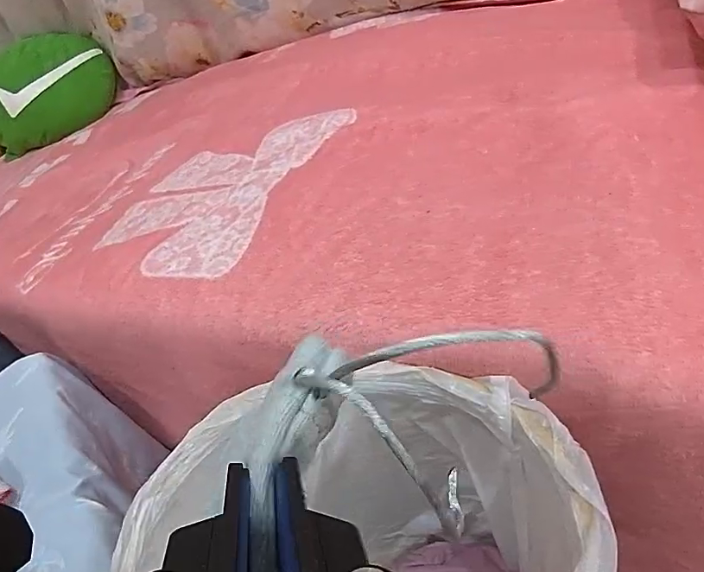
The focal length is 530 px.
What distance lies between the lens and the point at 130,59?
3.520 ft

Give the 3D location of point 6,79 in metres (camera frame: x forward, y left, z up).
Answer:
(1.011, 0.782, 0.523)

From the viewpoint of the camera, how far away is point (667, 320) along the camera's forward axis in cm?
24.6

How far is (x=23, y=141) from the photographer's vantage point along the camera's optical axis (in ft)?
3.511

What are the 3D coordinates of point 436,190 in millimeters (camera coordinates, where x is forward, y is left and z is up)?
(394, -64, 71)

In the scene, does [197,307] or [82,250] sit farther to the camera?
[82,250]

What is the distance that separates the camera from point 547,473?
0.784ft

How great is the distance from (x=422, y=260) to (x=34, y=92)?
1.117m

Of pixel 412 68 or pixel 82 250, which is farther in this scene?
pixel 412 68

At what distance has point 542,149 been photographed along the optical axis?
39.0cm

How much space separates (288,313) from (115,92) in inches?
41.80

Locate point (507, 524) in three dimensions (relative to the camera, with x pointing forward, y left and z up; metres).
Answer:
(0.301, -0.102, -0.143)

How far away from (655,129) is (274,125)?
0.409m

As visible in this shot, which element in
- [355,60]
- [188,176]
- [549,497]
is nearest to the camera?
[549,497]

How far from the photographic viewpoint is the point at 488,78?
20.28 inches

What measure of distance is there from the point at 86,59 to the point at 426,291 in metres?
1.136

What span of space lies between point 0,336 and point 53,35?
78.7 cm

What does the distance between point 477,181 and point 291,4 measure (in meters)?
0.679

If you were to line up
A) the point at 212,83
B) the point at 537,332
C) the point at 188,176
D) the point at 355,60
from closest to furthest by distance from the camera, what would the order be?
the point at 537,332
the point at 188,176
the point at 355,60
the point at 212,83

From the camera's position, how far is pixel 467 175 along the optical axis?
1.297 ft

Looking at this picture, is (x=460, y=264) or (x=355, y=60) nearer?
(x=460, y=264)

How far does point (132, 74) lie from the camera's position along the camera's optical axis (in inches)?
44.17

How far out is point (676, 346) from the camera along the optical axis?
234 millimetres
